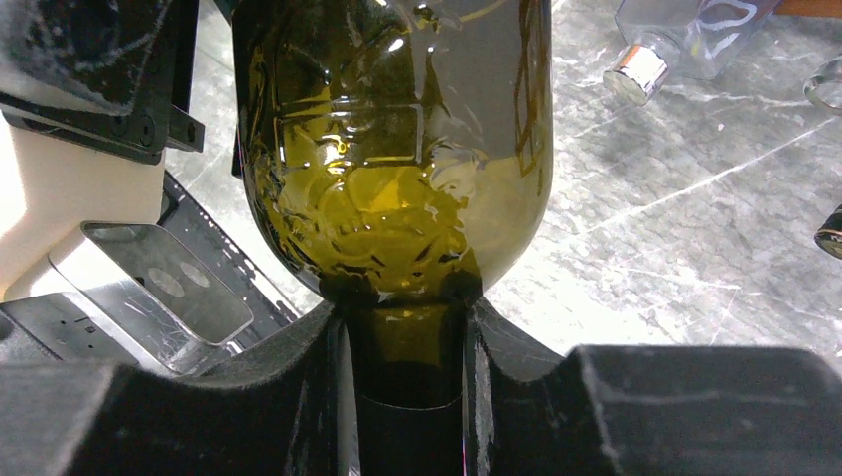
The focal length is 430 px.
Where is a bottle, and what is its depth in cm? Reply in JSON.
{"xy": [395, 94], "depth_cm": 9.1}
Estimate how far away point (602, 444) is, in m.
0.031
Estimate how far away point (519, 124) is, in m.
0.101
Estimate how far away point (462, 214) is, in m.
0.099
